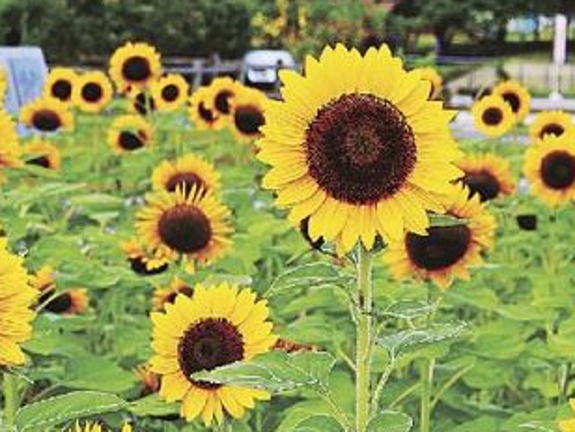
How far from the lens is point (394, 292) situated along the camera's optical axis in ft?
10.8

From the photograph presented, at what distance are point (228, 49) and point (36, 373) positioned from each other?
3257cm

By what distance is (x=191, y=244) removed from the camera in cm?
430

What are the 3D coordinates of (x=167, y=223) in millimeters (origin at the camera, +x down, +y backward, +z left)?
(18, -4309, 296)

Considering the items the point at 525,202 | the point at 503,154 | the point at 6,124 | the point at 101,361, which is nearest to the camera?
the point at 101,361

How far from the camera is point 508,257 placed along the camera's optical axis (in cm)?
605

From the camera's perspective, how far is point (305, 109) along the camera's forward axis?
2215mm

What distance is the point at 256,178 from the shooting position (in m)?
7.25

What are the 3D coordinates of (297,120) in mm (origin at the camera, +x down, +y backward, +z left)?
(-120, -2220, -13)

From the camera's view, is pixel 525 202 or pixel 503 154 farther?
pixel 503 154

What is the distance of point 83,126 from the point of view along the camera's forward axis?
845 cm

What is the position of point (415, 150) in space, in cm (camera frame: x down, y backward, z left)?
(-8, -222, -16)

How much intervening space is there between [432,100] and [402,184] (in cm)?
13

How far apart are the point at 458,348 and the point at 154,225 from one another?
81 cm

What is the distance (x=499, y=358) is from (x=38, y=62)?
917 cm

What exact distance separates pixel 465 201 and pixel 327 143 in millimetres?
1467

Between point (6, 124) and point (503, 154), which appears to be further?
point (503, 154)

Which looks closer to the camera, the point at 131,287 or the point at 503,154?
the point at 131,287

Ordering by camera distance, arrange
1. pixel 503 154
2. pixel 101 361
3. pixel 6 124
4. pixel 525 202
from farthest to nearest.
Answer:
pixel 503 154, pixel 525 202, pixel 6 124, pixel 101 361

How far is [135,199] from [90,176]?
0.30 m

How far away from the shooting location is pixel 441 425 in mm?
4077

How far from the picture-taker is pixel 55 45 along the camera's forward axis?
106 ft

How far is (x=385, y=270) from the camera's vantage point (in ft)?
13.6
